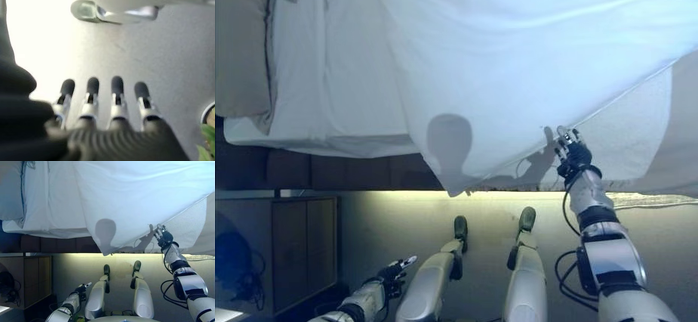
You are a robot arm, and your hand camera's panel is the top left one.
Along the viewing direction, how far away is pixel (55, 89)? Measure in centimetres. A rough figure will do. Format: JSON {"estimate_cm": 57}
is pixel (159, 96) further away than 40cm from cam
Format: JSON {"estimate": true}
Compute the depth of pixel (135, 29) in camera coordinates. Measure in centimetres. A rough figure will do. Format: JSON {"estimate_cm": 53}
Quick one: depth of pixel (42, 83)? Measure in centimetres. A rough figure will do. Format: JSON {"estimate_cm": 55}
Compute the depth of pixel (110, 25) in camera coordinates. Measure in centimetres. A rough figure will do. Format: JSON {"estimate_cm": 52}
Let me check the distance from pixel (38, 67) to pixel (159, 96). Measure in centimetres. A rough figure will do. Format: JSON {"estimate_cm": 45}
